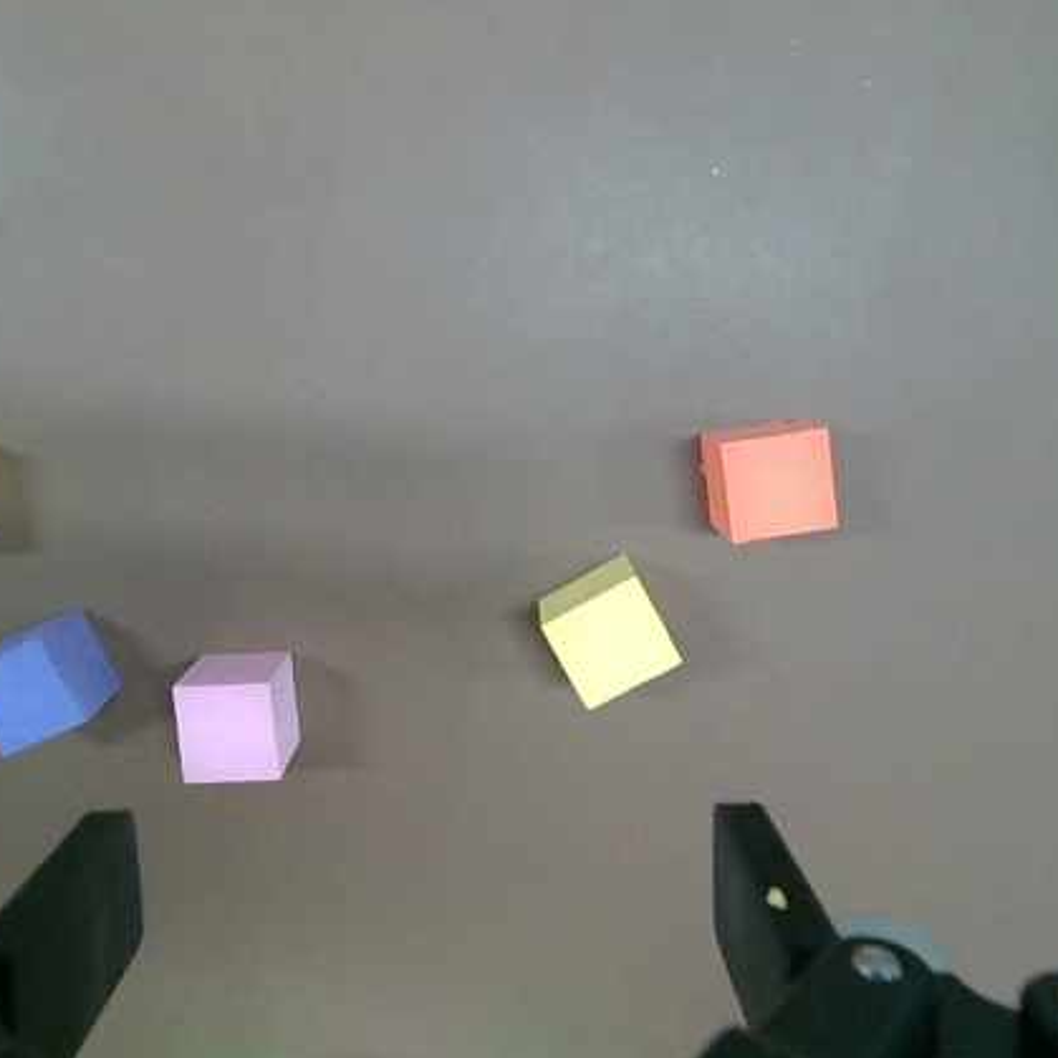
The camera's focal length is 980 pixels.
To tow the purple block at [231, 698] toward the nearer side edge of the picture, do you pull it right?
No
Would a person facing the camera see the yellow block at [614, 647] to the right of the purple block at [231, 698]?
No
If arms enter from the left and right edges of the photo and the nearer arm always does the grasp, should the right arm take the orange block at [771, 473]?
Yes
